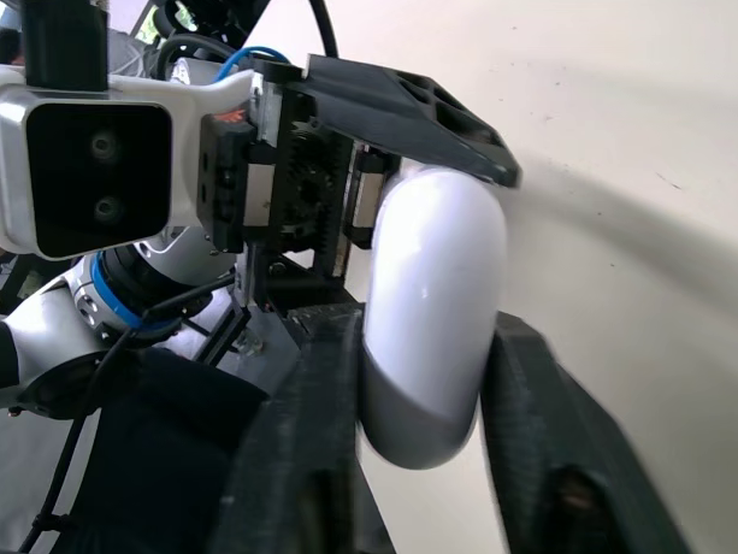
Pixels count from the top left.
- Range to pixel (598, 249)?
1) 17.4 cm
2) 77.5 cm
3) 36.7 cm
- 1
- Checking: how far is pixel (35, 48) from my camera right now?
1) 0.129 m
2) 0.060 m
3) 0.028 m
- 1
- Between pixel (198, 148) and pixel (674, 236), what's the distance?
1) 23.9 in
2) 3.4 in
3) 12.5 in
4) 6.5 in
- 4
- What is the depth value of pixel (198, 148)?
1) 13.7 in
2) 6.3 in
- 2
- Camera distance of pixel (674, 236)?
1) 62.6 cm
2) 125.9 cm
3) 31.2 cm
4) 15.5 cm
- 4
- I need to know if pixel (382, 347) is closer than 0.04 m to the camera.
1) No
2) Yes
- 1
